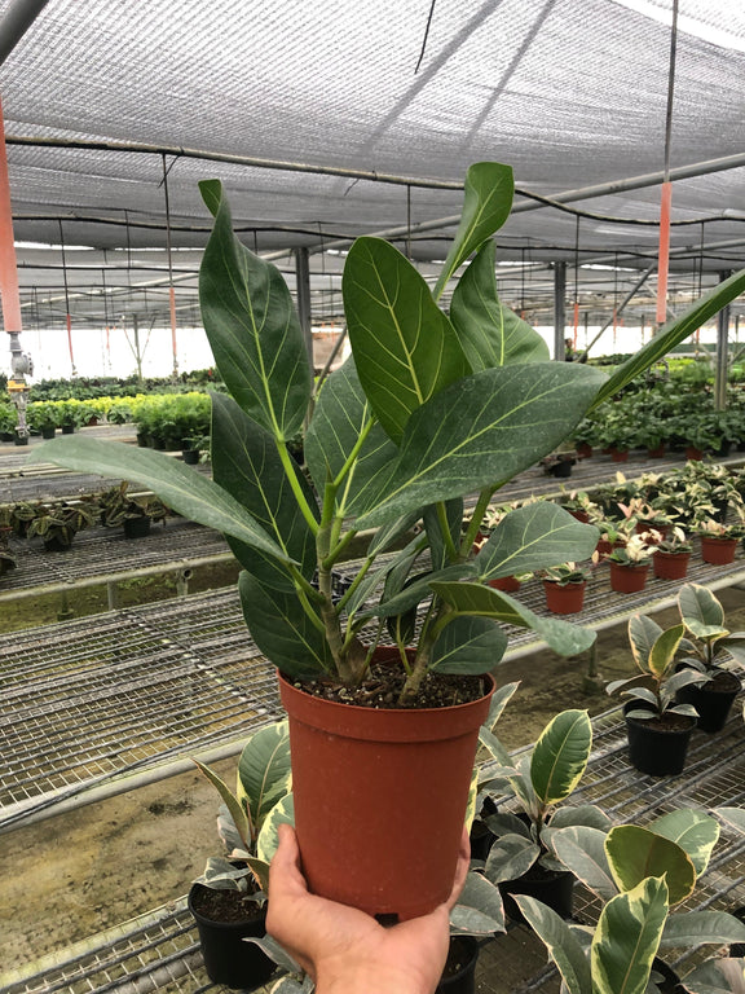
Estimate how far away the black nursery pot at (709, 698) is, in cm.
189.8
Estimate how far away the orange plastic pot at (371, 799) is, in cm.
62.9
